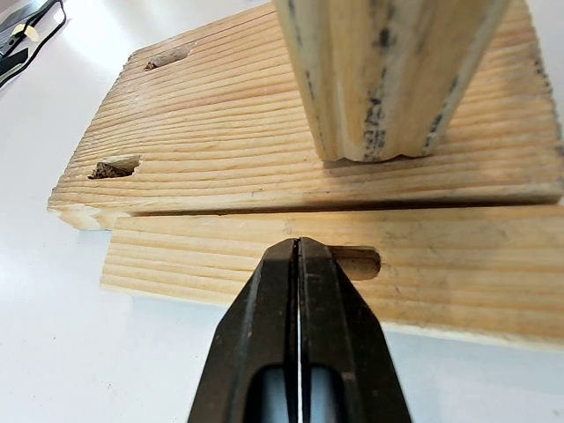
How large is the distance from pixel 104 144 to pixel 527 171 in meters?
0.218

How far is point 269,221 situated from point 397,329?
2.45 inches

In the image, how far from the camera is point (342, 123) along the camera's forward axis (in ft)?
0.286

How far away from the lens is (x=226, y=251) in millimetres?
116

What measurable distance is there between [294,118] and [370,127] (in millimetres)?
49

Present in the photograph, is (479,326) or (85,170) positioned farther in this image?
(85,170)

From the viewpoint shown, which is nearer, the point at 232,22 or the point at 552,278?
the point at 552,278

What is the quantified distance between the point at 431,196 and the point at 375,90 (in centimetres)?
3.9

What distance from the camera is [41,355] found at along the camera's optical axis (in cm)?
15.6

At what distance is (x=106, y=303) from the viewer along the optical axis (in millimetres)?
159

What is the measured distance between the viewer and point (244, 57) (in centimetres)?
15.9

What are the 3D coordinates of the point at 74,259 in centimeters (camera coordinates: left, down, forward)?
(14.7, 2.2, 18.3)

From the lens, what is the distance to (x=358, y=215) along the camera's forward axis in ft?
0.328

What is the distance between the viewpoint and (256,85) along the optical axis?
14.5 cm

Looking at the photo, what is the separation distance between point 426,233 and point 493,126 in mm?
44

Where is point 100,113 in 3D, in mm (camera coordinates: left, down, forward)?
(145, -88, 205)

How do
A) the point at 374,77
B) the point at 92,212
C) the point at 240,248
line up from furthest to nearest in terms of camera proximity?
the point at 92,212 > the point at 240,248 > the point at 374,77

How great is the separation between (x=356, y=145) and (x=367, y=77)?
2.4cm

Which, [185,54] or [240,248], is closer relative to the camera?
[240,248]

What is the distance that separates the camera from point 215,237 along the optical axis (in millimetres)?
121

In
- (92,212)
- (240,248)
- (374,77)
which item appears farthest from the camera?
(92,212)

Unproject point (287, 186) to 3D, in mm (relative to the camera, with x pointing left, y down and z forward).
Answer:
(1, -17, 111)

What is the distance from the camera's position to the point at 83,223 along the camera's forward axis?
18.4 cm
